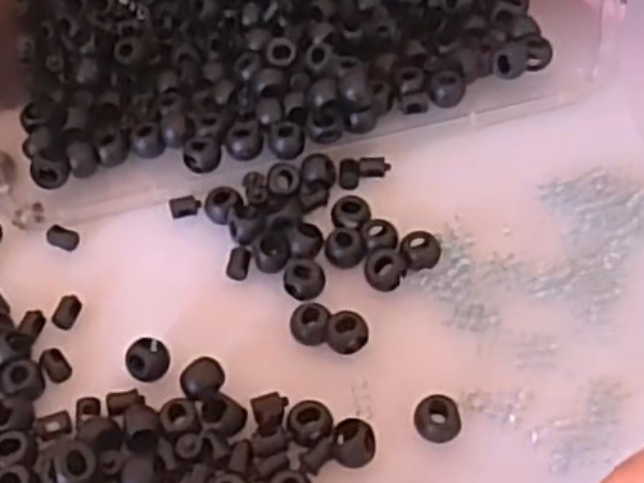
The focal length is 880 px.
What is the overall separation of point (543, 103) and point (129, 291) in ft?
0.699

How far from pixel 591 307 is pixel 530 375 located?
4.1cm

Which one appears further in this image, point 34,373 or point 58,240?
point 58,240

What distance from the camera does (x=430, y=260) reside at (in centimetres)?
37.8

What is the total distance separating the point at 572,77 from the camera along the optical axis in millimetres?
427

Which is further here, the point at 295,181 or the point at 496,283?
the point at 295,181

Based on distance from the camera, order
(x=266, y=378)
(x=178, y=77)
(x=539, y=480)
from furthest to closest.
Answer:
(x=178, y=77) > (x=266, y=378) > (x=539, y=480)

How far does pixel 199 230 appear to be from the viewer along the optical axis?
399 mm

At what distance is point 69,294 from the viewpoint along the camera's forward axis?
1.247ft

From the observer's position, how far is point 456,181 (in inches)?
15.90

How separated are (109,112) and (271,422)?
18.9cm

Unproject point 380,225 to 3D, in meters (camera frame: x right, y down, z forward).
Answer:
(0.026, -0.007, 0.390)

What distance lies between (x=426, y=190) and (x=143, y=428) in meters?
0.164

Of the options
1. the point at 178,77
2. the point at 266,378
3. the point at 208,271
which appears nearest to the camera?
the point at 266,378

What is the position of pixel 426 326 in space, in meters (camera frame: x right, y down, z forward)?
(0.042, 0.035, 0.361)

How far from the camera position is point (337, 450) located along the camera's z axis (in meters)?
0.326

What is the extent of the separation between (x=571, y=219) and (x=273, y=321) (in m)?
0.137

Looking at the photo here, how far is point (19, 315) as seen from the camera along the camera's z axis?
380 millimetres

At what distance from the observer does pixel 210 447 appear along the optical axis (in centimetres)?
32.8

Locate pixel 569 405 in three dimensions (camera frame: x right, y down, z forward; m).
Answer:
(0.093, 0.062, 0.333)

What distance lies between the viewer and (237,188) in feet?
1.331

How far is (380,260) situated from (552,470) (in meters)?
0.108

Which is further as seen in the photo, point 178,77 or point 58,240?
point 178,77
